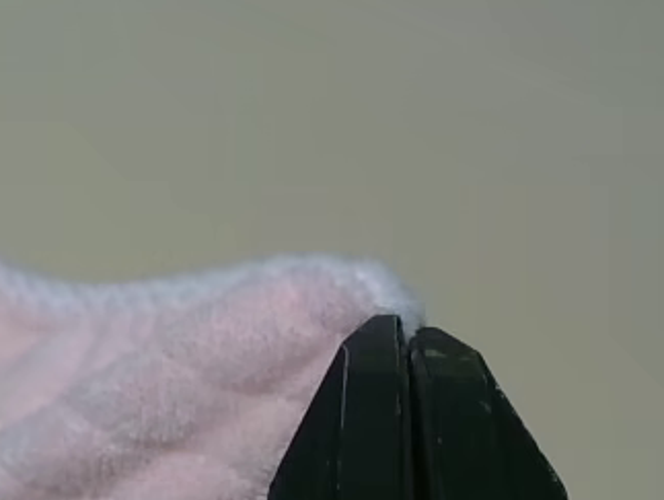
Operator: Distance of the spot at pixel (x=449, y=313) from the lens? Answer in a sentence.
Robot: It's about 303 mm away.
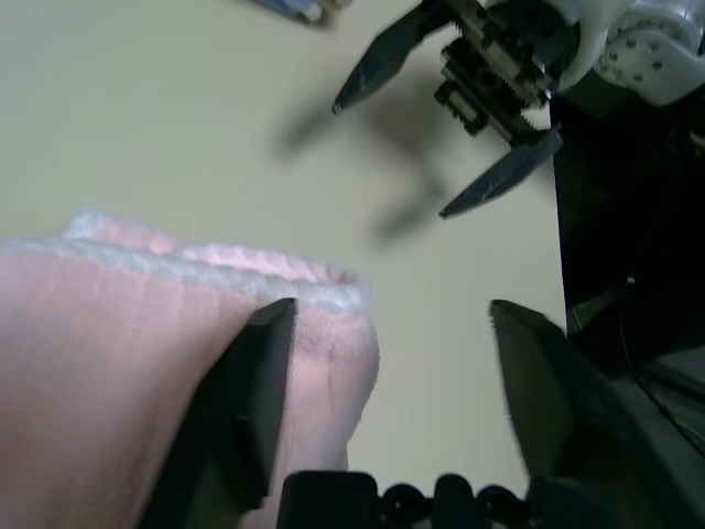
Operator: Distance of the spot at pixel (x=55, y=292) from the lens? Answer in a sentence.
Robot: It's about 138 mm away.
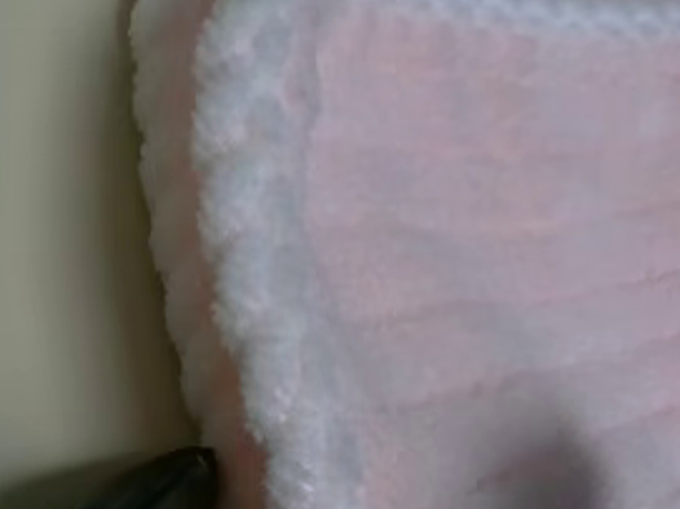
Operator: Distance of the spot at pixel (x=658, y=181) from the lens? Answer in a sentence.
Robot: It's about 196 mm away.
